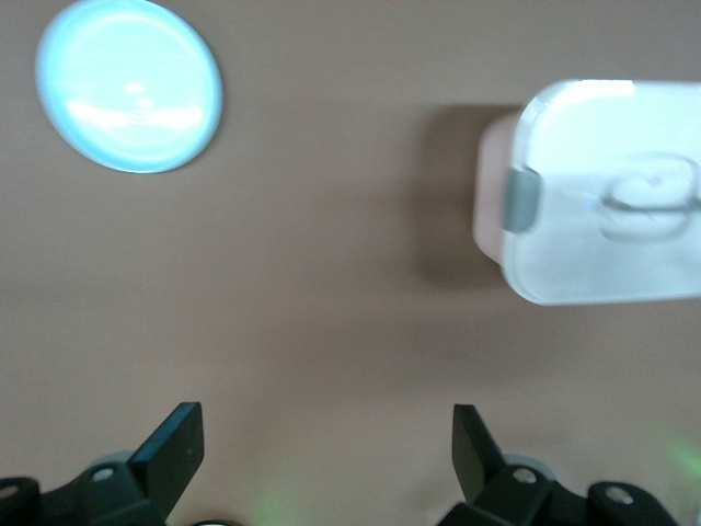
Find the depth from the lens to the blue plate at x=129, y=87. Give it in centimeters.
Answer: The depth is 48.1 cm.
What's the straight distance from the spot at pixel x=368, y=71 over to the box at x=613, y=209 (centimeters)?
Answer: 32.9 cm
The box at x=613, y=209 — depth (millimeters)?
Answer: 462 mm.
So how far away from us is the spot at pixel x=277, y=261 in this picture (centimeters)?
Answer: I'd estimate 57.0 cm.
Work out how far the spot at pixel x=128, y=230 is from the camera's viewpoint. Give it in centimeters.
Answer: It's 52.7 cm away.
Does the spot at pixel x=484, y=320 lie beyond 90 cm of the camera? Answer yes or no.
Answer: No.
